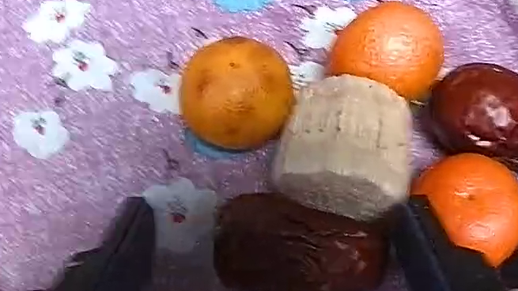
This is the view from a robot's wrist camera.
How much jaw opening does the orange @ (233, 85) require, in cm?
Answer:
3.2 cm
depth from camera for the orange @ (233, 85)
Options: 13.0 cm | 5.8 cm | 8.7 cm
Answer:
13.0 cm
